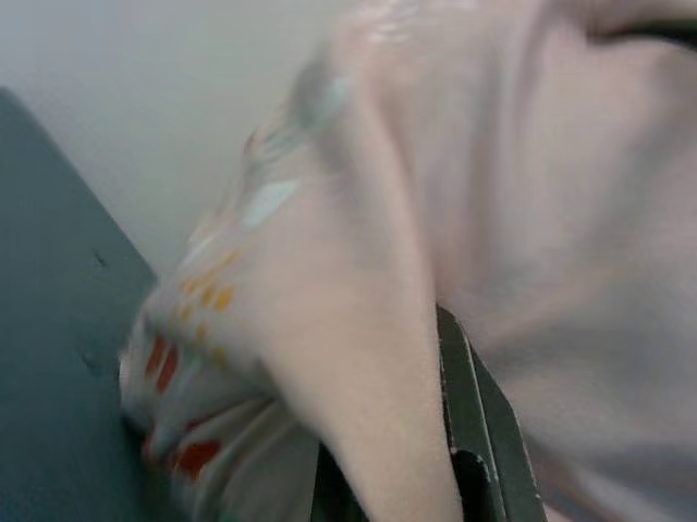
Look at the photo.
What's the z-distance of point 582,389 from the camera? 81 mm
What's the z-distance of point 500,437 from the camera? 67 mm
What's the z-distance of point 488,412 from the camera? 69 mm
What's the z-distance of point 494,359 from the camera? 88 mm
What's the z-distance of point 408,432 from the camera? 61 mm
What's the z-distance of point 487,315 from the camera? 92 mm
